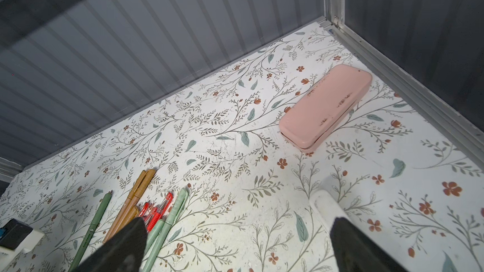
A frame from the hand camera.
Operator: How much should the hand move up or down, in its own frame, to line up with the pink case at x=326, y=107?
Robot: Shift 2.9 centimeters down.
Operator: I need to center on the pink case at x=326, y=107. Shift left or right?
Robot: Going by the photo, right.
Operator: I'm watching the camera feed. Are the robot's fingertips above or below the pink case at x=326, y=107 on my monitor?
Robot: The robot's fingertips appear below the pink case at x=326, y=107 in the image.
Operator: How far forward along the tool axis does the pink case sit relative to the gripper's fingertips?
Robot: 22.0 centimeters ahead.
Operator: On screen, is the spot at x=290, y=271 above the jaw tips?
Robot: No.
